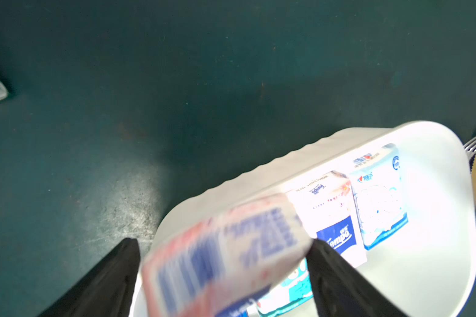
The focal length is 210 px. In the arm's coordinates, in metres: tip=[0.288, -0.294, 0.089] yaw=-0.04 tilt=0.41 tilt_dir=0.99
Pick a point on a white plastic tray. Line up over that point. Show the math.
White plastic tray: pixel (420, 267)
Spot straight below the gripper: (224, 252)
Offset right in the image ≈ 0.179 m
Offset up in the image ≈ -0.066 m
Image right, in the arm's axes = (cos(yaw), sin(yaw)) = (cos(-0.04), sin(-0.04)) = (0.999, -0.040)
Image up, in the arm's axes = (-sin(yaw), cos(yaw)) = (0.040, 0.999)
Move = offset right × image right + offset up × image up = 0.179 × (0.999, -0.040) + (-0.066) × (0.040, 0.999) = (0.176, -0.073) m
New position = tip + move = (0.288, -0.294) + (0.176, -0.073) = (0.464, -0.367) m
Length of the move = √(0.176² + (-0.073)²) = 0.191 m
Lined up already (within 0.02 m)? 0.191 ≥ 0.02, so no
